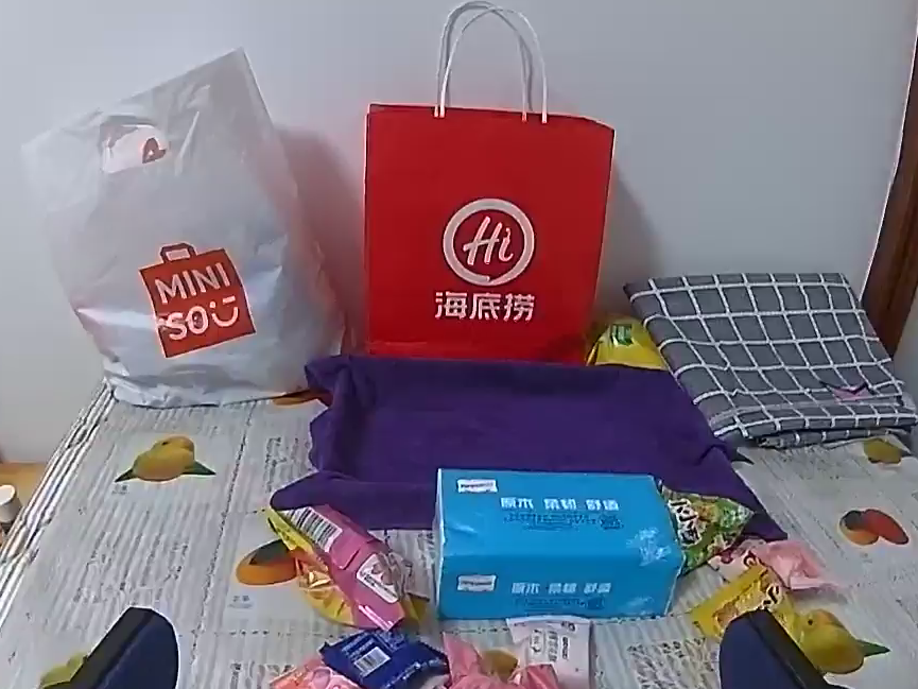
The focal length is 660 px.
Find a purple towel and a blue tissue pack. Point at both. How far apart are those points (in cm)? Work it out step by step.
Purple towel: pixel (398, 421), depth ≈ 59.1 cm
Blue tissue pack: pixel (522, 541), depth ≈ 38.4 cm
Gap in the image plane ≈ 11.5 cm
Depth gap = 59.1 − 38.4 = 20.7 cm
Total distance = √(gap in the image plane² + depth gap²) = √(11.5² + 20.7²) = 23.7 cm
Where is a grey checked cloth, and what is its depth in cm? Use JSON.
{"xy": [781, 359], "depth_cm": 66.7}
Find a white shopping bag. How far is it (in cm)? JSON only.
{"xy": [186, 258], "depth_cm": 51.6}
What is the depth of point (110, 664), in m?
0.085
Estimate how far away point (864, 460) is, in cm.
58.7
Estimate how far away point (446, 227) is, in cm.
56.7
